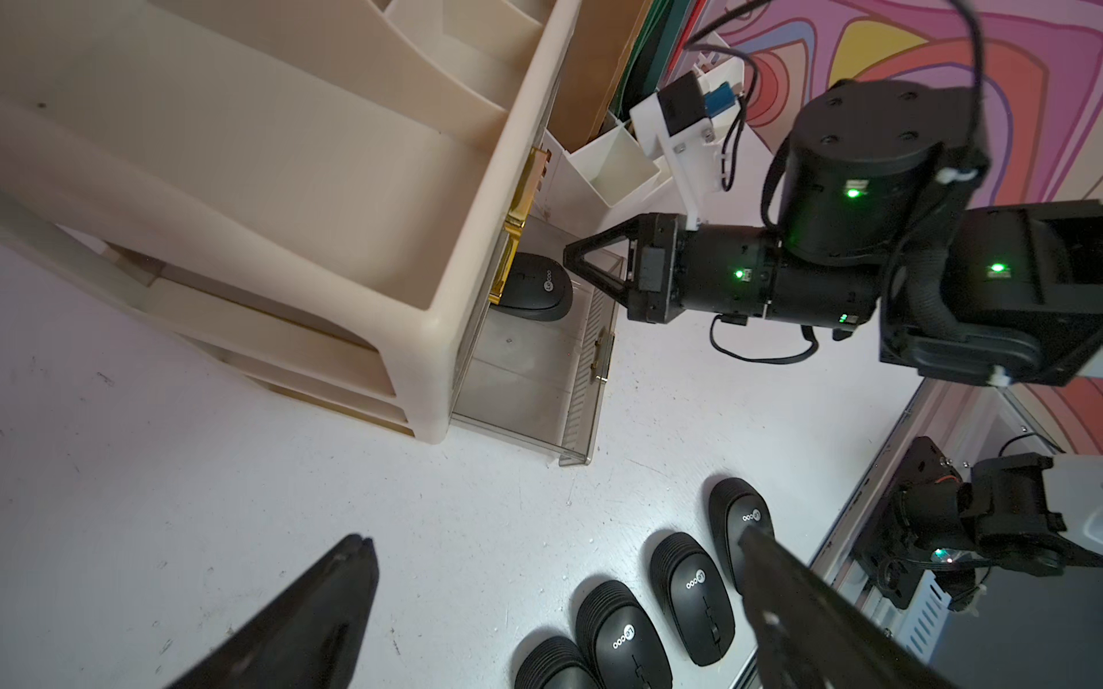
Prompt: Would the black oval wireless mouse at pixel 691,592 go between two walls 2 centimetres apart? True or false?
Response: False

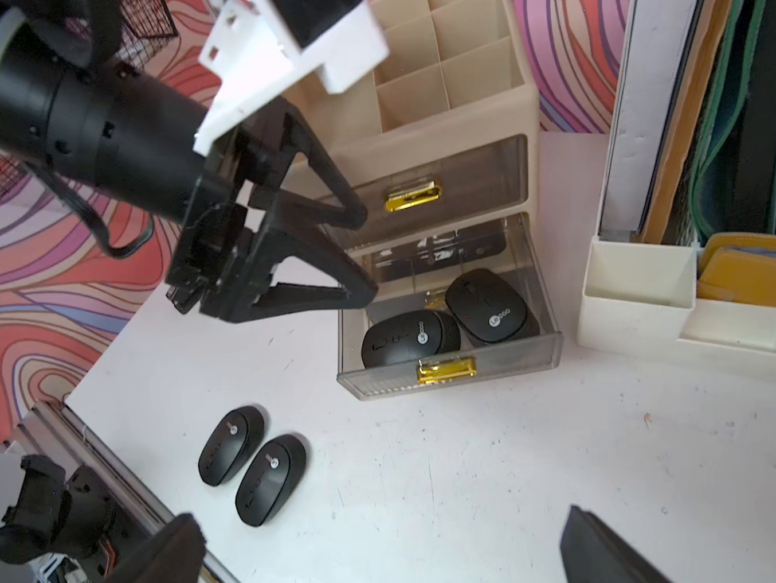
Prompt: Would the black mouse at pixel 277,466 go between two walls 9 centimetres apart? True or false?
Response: True

